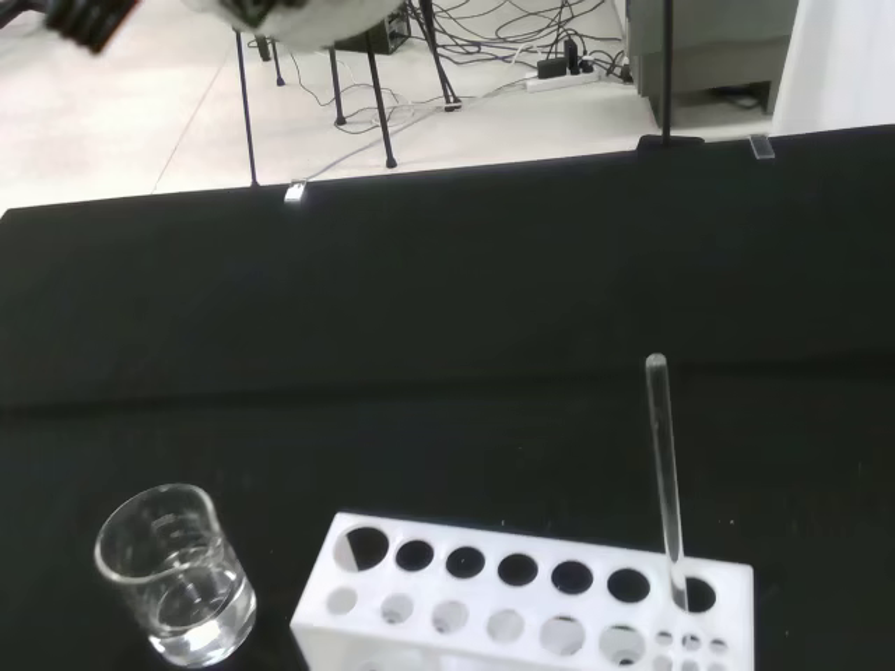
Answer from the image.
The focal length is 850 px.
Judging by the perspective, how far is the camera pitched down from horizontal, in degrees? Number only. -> 41
